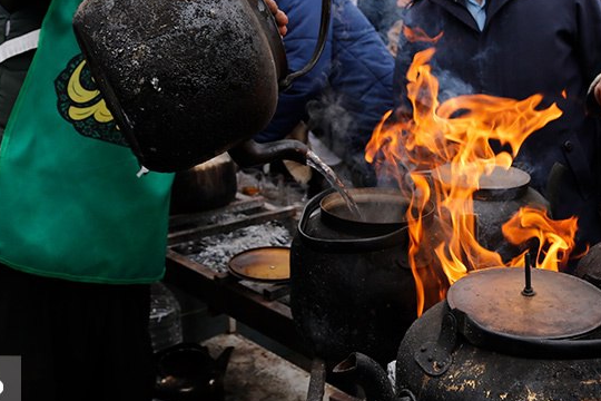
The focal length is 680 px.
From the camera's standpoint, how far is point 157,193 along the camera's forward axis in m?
2.27

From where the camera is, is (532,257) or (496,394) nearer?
(496,394)

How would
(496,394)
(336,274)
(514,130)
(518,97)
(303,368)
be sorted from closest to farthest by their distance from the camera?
(496,394)
(336,274)
(514,130)
(518,97)
(303,368)

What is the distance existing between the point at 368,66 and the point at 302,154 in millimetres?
2139

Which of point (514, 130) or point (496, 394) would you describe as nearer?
point (496, 394)

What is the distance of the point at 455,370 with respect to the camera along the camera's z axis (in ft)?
4.73

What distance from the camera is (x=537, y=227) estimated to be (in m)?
2.01

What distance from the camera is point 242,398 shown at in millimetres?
3787

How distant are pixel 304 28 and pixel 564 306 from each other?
249 centimetres

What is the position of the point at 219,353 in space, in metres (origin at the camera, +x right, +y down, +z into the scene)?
(-0.45, 0.87, 4.09)

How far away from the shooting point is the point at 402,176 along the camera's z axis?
8.36ft

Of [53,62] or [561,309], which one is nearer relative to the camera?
[561,309]

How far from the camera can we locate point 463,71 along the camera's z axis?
3.11 metres

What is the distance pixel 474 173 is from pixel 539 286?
0.57 metres

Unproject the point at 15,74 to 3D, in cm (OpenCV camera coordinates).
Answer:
(-84, -38, 209)

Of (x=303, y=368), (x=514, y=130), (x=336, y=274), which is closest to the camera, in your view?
(x=336, y=274)

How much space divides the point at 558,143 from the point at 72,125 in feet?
6.63

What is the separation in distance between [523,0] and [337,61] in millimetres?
1369

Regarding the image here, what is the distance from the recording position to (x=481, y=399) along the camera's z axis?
1.39 meters

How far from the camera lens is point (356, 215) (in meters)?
2.18

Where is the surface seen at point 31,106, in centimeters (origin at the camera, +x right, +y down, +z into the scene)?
(-78, -28, 206)

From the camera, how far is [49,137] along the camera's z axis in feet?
6.82

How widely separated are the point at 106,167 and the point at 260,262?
1.36 metres
